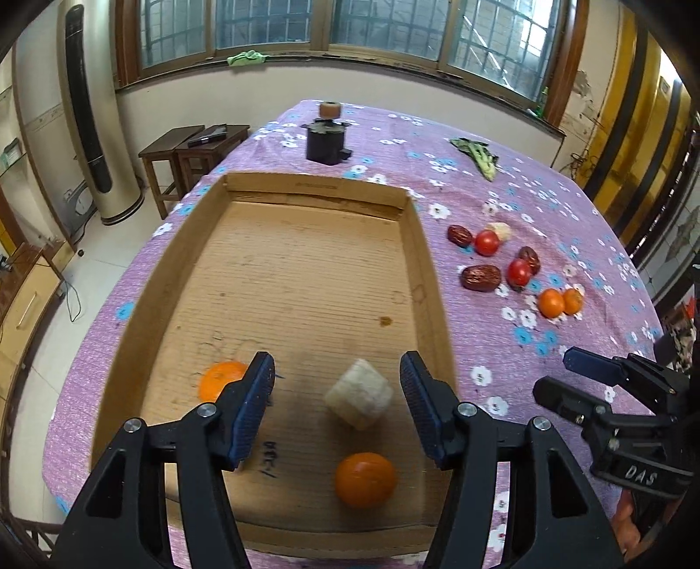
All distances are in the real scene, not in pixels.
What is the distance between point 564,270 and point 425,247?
0.805ft

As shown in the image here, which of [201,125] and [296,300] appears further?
[201,125]

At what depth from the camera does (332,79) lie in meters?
1.031

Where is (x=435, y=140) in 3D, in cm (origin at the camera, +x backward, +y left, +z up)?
(-51.1, -21.9, 32.8)

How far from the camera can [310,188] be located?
0.272m

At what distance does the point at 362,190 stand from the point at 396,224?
5.4 cm

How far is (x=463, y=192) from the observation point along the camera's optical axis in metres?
0.326

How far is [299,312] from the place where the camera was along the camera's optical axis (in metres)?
0.202

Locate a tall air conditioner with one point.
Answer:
[96,110]

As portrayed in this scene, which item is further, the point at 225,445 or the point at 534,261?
the point at 534,261

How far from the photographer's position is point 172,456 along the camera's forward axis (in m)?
0.060

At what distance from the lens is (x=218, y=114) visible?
3.914 feet

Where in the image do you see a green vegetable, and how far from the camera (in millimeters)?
(479, 158), 440 millimeters

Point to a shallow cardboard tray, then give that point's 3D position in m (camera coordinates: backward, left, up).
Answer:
(431, 272), at (-0.207, -0.076, 0.012)

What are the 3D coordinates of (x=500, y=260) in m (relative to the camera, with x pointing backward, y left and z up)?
(-0.275, -0.192, 0.031)

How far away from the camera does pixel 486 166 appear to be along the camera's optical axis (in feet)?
1.375

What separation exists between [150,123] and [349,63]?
4.254 ft

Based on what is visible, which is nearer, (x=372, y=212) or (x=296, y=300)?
(x=296, y=300)

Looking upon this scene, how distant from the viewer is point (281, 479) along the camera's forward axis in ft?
0.415

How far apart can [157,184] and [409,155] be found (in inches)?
56.67

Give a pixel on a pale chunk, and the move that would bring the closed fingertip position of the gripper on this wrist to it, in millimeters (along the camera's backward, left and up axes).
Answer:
(359, 394), offset (-9, -13, -24)
